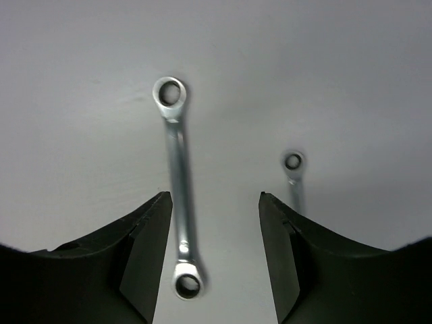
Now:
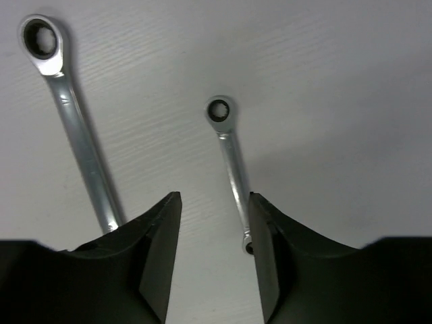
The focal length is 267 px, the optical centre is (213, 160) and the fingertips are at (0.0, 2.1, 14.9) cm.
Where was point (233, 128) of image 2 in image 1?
[301, 177]
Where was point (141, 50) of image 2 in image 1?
[238, 108]
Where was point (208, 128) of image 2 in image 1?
[281, 173]
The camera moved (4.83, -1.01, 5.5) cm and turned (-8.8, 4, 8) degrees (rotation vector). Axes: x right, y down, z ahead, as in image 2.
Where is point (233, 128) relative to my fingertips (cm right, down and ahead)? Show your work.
Match in image 1: (301, 177)
Lens distortion: small
Without the rotation = (301, 177) rotated by (8.8, -4, -8) degrees = (280, 125)
Disparity in x = 280 - 233 = 47 px
Pixels from centre = 280 - 213 = 67 px
Depth = (focal length * move right - pixels from centre * move ahead) / disparity = (267 * 4.83 - 67 * 5.5) / 47 = (1289.61 - 368.5) / 47 = 921.11 / 47 = 19.6 cm
Right of the camera = (x - centre x) * depth / focal length = (233 - 213) * 19.6 / 267 = 1.5 cm
Down from the camera = (y - centre y) * depth / focal length = (128 - 160) * 19.6 / 267 = -2.3 cm
From the fingertips = (right, down, depth) - fingertips = (1.5, -2.3, 19.6) - (0.0, 2.1, 14.9) = (1.5, -4.4, 4.7) cm
Is that point where the fingertips would close? no
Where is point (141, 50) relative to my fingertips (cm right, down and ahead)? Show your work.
Match in image 1: (238, 108)
Lens distortion: small
Without the rotation = (238, 108) rotated by (8.8, -4, -8) degrees = (209, 62)
Disparity in x = 209 - 141 = 68 px
Pixels from centre = 209 - 213 = -4 px
Depth = (focal length * move right - pixels from centre * move ahead) / disparity = (267 * 4.83 - (-4) * 5.5) / 68 = (1289.61 - (-22)) / 68 = 1311.61 / 68 = 19.3 cm
Right of the camera: about -5.3 cm
Down from the camera: about -8.1 cm
From the fingertips = (right, down, depth) - fingertips = (-5.3, -8.1, 19.3) - (0.0, 2.1, 14.9) = (-5.3, -10.2, 4.4) cm
Is that point where the fingertips would close? no
